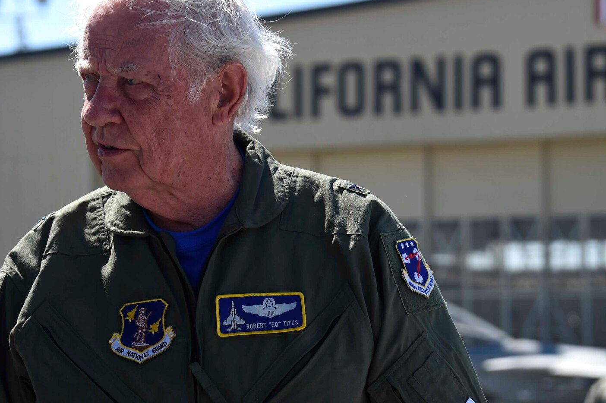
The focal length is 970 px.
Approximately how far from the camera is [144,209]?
8.27 ft

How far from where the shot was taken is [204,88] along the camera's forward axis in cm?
244

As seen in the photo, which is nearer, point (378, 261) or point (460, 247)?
point (378, 261)

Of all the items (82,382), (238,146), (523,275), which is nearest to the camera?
(82,382)

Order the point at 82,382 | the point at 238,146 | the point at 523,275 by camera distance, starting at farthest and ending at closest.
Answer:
the point at 523,275
the point at 238,146
the point at 82,382

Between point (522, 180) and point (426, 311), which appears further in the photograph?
point (522, 180)

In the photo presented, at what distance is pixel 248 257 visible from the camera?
240 centimetres

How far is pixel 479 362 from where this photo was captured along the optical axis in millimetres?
16876

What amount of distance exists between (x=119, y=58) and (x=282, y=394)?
900 mm

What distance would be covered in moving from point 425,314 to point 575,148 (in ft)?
70.9

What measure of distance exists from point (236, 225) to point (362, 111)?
22.0 meters

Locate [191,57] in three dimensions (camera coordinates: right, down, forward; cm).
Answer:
(-28, -36, 241)

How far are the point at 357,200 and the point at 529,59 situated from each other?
830 inches

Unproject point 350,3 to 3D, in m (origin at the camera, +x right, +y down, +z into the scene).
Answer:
(1.17, -4.89, 23.93)

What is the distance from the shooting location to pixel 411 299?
2417 millimetres

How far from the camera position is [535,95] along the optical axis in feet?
74.6

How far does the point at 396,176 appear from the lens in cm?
2423

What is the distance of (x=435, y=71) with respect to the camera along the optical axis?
23.6 metres

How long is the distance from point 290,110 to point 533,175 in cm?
631

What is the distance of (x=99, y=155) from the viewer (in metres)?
2.41

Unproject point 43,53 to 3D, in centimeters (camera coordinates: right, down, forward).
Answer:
(-703, -400, 2615)

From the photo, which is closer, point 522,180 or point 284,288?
point 284,288

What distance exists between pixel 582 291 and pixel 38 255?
21.3m
